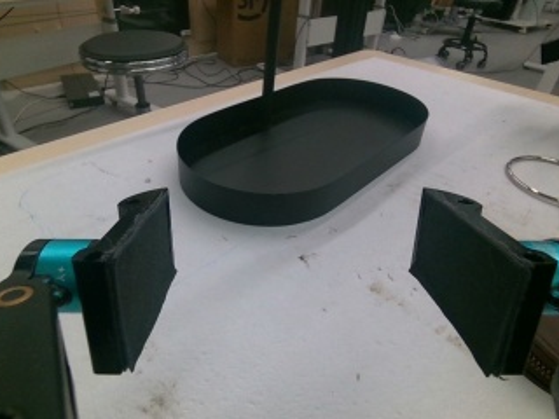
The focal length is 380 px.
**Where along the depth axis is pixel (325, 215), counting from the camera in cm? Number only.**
30.1

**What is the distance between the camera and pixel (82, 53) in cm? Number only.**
103.6

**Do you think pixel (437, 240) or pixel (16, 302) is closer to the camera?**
pixel (16, 302)

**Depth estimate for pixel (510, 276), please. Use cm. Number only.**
7.5

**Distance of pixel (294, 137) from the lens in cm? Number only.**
40.5

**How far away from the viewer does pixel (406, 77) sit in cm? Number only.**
60.4

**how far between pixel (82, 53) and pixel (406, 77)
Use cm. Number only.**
90.2

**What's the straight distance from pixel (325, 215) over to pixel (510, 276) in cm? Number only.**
22.7

